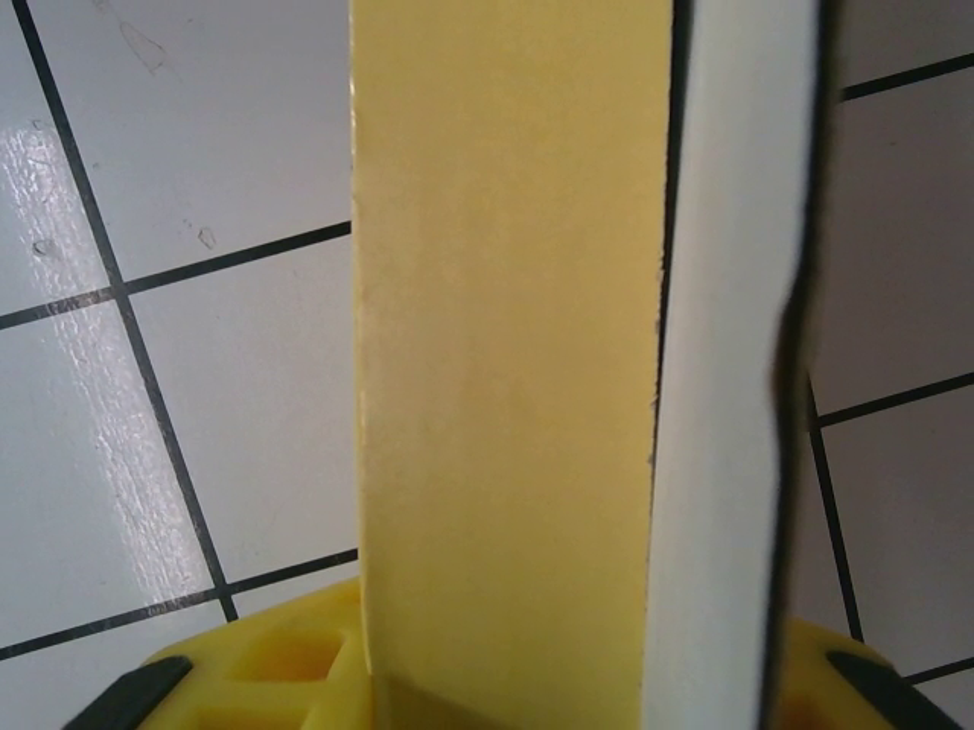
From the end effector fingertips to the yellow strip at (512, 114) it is 71 mm.
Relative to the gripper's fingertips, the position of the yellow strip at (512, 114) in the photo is higher.
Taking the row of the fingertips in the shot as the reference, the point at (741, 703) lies below it.
